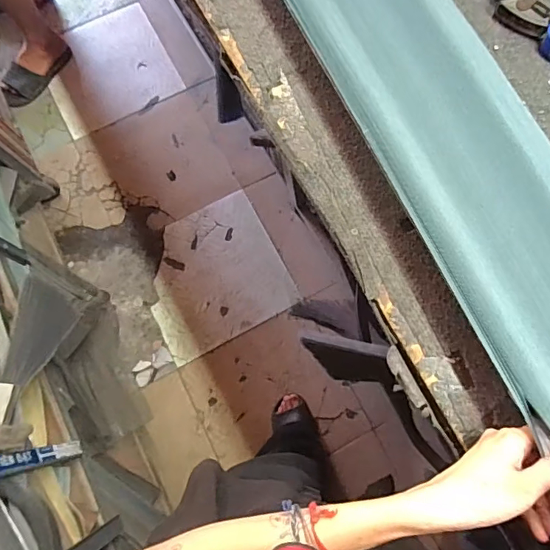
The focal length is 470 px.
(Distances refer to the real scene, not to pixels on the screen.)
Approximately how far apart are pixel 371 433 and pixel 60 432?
741 mm

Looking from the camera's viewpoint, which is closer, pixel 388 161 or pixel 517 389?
pixel 517 389

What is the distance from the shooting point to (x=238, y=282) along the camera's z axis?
1397 millimetres

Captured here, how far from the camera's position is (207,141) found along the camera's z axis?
148.7 cm

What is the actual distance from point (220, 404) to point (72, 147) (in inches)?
35.41

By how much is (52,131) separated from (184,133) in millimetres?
406

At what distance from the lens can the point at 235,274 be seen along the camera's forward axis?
140.3cm

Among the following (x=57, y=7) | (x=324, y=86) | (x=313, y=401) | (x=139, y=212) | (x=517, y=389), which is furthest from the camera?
(x=57, y=7)

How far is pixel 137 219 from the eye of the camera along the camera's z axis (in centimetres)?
145.7

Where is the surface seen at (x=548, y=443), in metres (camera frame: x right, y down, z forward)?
(0.206, 0.126, 0.343)

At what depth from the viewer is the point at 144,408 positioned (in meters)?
1.204

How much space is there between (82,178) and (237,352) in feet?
2.337

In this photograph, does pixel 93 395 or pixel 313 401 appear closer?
pixel 93 395

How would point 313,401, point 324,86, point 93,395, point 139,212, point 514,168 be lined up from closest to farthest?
point 514,168, point 324,86, point 93,395, point 313,401, point 139,212

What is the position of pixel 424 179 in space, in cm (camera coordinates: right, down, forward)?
(13.5, -8.6, 41.2)

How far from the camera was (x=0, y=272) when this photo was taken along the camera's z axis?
955 mm

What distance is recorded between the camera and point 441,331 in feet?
1.398

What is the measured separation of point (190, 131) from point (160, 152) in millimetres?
113

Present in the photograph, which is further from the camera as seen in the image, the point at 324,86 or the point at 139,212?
the point at 139,212

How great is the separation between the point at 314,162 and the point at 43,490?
627 millimetres

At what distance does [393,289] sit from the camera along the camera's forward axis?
0.441 m

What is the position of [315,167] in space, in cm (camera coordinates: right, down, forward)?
(4.2, -10.9, 47.4)

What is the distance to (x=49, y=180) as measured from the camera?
146.9cm
